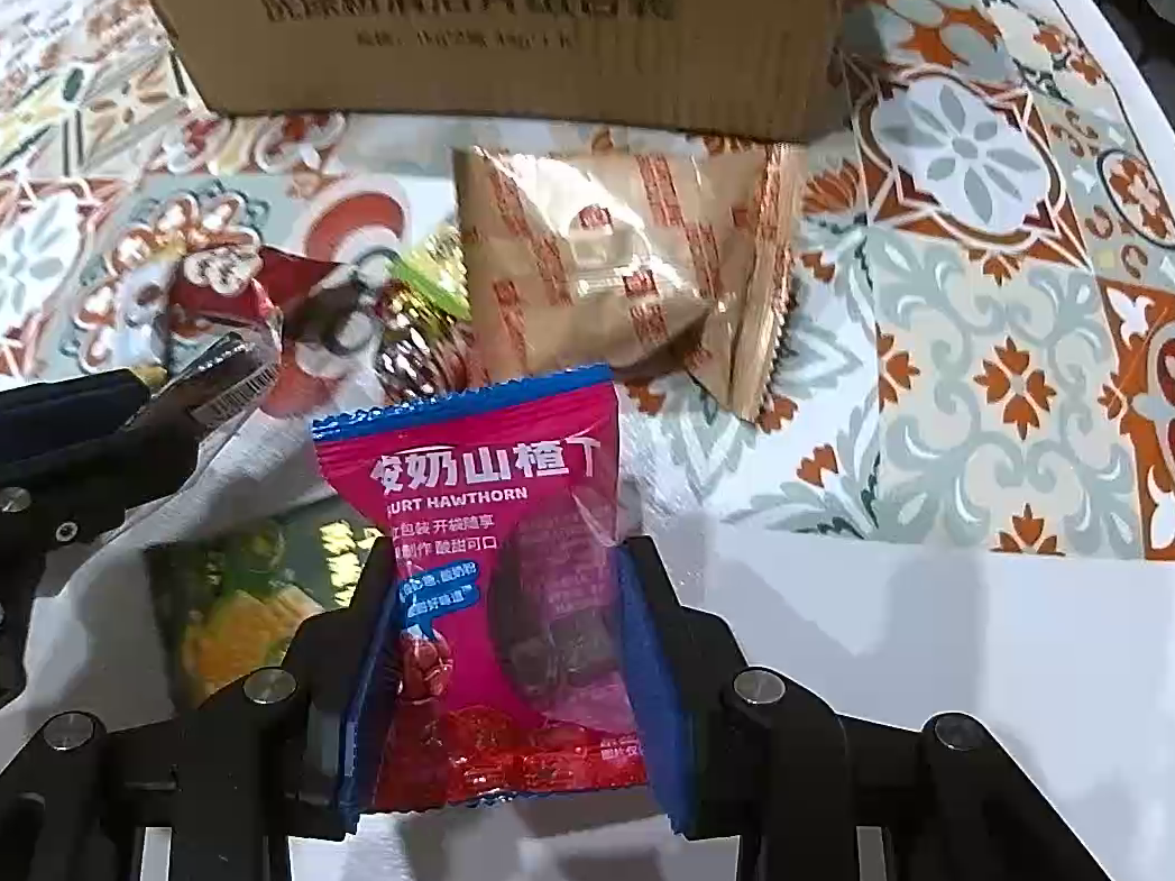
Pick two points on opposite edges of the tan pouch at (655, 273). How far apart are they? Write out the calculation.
Real span ≈ 8.0 cm
Endpoints: (464, 261), (788, 283)
Apparent span = √((788 - 464)² + (283 - 261)²) = 325 px
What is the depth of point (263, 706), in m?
0.070
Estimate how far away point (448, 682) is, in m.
0.096
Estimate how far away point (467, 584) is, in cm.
10.2
